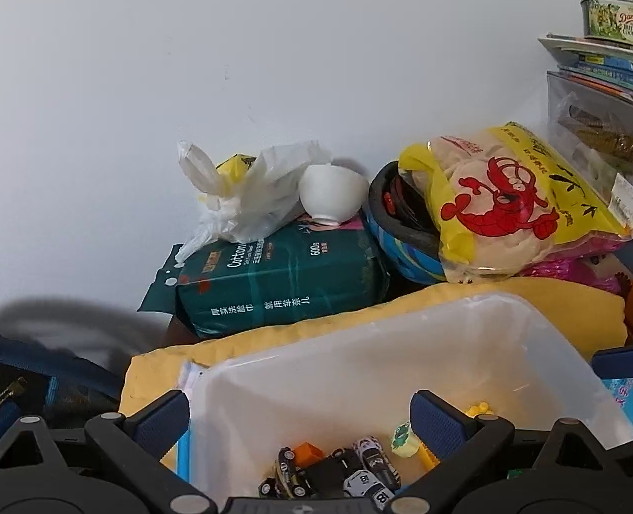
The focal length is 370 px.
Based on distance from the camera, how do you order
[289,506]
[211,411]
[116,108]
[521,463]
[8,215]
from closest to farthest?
[289,506] → [521,463] → [211,411] → [116,108] → [8,215]

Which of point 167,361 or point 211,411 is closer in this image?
point 211,411

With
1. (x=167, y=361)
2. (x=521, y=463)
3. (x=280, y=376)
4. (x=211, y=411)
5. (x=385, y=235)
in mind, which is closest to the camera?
(x=521, y=463)

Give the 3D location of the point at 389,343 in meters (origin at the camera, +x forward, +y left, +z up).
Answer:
(0.280, -0.057, -0.066)

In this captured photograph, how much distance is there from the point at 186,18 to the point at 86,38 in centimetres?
17.6

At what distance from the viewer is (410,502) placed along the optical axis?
5.6 centimetres

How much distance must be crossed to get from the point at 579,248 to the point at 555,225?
77 mm

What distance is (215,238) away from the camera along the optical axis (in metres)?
0.500

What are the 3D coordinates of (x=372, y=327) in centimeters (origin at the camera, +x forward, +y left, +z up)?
(27.5, -4.3, -5.3)

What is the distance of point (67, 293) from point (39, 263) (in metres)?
0.098

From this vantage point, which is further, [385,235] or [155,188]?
[155,188]

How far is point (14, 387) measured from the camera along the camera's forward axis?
1.898 feet

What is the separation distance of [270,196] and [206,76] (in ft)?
0.727

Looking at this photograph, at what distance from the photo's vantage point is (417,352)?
29.0cm

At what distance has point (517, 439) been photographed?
79 millimetres

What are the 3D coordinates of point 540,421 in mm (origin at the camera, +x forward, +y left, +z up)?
(248, -191, -129)

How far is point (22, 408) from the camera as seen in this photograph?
54.4 cm

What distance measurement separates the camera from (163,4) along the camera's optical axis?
1.417 ft

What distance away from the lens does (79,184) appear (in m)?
0.580

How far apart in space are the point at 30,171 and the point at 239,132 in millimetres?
427

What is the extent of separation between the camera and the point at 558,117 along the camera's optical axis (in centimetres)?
47.7

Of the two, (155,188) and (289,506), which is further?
(155,188)

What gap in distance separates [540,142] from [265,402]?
491 mm
